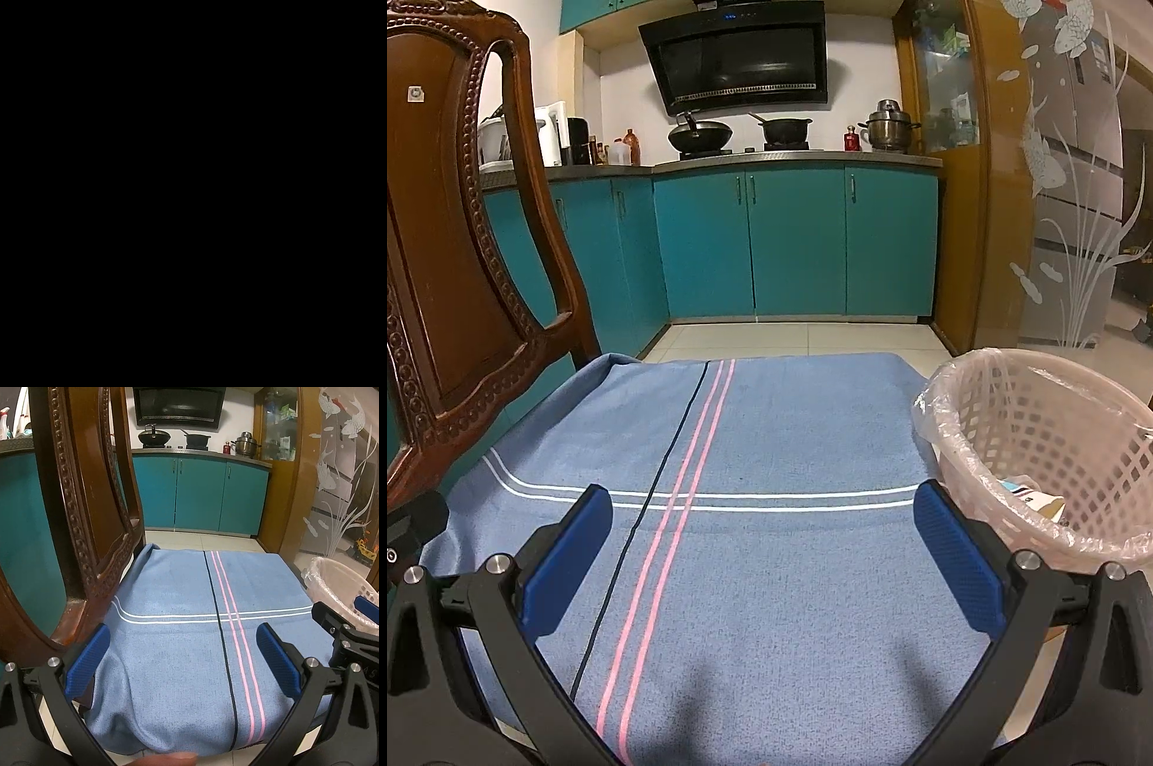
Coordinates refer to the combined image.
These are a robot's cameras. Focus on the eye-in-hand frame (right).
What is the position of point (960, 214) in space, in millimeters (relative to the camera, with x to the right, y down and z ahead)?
(754, -663, 1178)

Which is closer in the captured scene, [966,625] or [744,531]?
[966,625]

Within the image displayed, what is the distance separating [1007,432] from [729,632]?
1.204ft

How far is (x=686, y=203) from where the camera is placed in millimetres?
1428

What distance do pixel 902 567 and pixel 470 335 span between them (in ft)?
1.304

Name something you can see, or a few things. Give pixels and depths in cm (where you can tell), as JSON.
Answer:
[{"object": "blue cloth", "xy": [724, 471], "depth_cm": 29.1}, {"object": "lined basket", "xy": [1124, 471]}]

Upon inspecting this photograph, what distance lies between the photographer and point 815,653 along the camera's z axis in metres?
0.154

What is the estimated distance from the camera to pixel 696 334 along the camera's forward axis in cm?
163.4

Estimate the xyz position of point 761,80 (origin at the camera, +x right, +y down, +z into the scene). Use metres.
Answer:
(-0.036, -1.574, 1.400)

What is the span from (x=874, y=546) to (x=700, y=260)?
61.17 inches

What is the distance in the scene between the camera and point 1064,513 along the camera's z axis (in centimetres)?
31.2

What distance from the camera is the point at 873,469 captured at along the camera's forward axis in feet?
0.909

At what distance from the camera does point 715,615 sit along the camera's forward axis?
17.9 centimetres

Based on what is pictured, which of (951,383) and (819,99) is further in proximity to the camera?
(819,99)

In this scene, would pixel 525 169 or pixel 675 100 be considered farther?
pixel 675 100

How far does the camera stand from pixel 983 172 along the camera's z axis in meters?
0.907

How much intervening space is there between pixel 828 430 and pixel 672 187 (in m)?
1.480

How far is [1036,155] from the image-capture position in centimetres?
60.1
